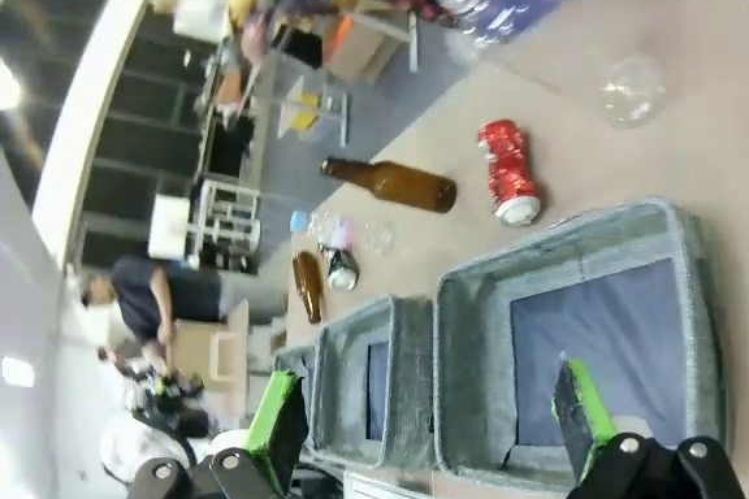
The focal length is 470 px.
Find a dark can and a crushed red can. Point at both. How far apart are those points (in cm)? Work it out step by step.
Dark can: pixel (342, 270), depth ≈ 89.0 cm
Crushed red can: pixel (515, 196), depth ≈ 49.5 cm
Offset across the image ≈ 26.5 cm
Depth offset = 89.0 - 49.5 = 39.5 cm
Distance = √(offset across the image² + depth offset²) = √(26.5² + 39.5²) = 47.6 cm
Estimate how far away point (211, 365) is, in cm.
228.8
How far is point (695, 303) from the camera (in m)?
0.284
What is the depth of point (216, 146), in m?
5.093
